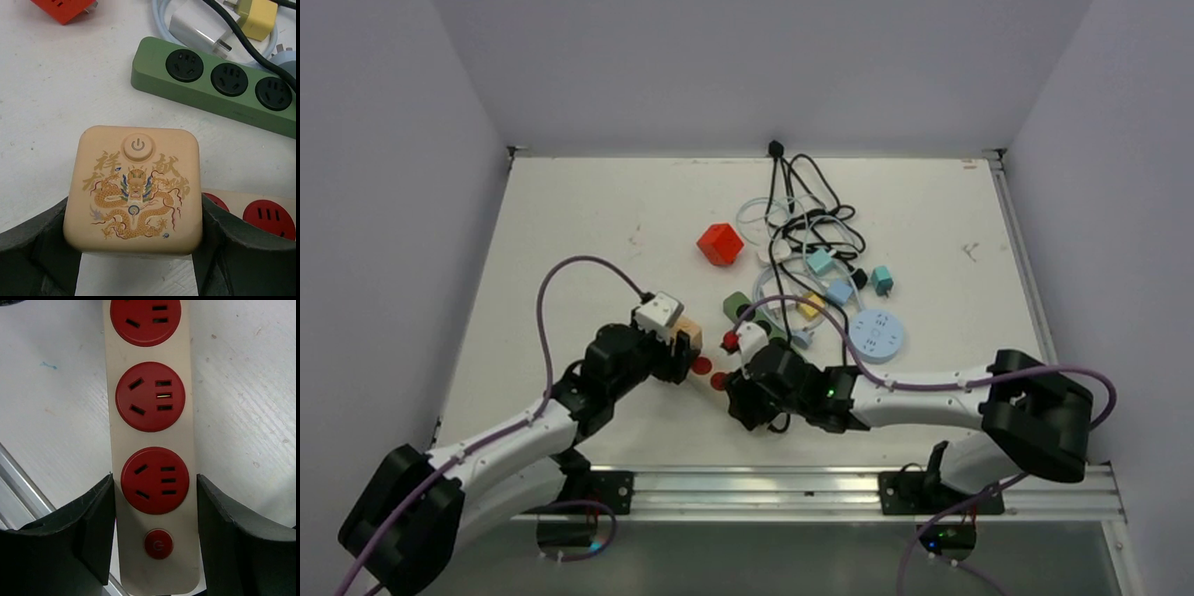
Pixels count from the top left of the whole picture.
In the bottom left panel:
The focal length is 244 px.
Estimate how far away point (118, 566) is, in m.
0.199
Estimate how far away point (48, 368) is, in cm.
19.6
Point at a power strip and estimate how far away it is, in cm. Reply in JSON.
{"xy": [151, 423], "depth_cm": 12.5}
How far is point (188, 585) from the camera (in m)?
0.133
